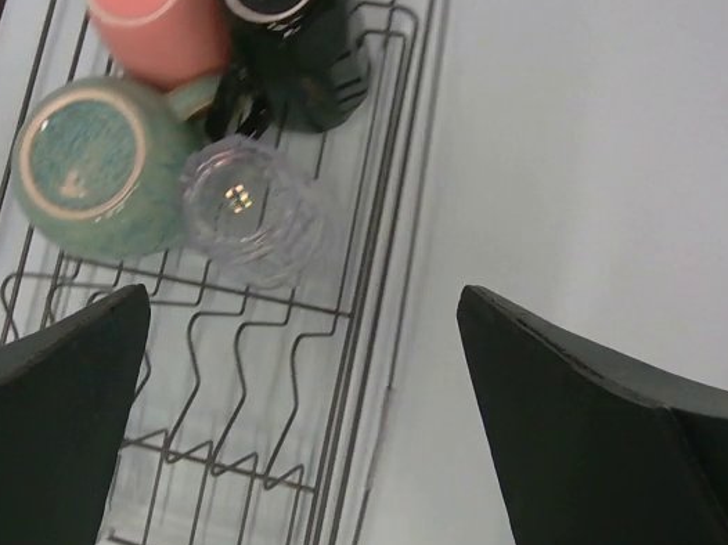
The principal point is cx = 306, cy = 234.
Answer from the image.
**In the camera's frame, with x forward, y right, z up, what is the (x, y, z) position of the pink mug in cm?**
(27.2, -7.7, 11.3)

**Find the displacement vector from the gripper fingertips to the black cup, in cm, with components along the camera axes, x forward, y right, z up.**
(12.4, -0.1, 10.2)

